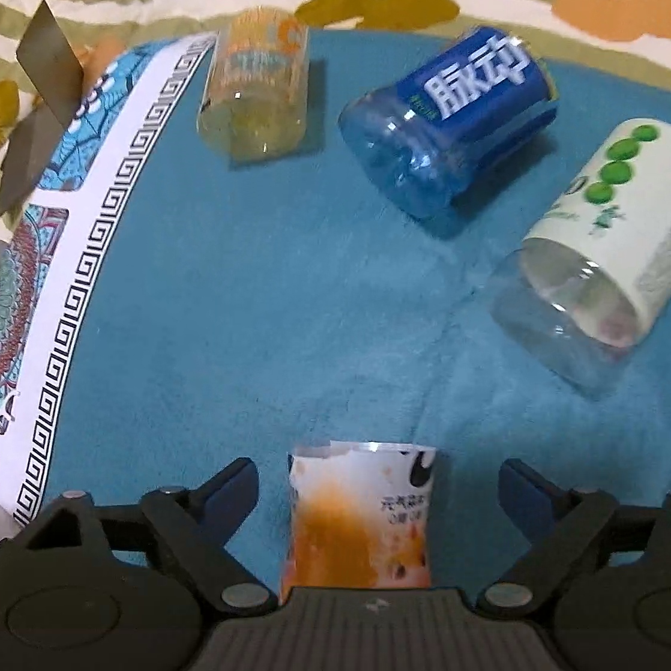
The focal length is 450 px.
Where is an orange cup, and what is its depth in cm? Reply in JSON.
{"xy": [363, 518], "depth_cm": 14.3}
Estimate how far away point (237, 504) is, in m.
0.119
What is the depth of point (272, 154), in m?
0.234
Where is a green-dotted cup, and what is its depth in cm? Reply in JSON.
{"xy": [614, 243], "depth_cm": 13.4}
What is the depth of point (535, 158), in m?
0.206
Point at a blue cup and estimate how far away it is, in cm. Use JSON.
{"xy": [452, 116], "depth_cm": 15.7}
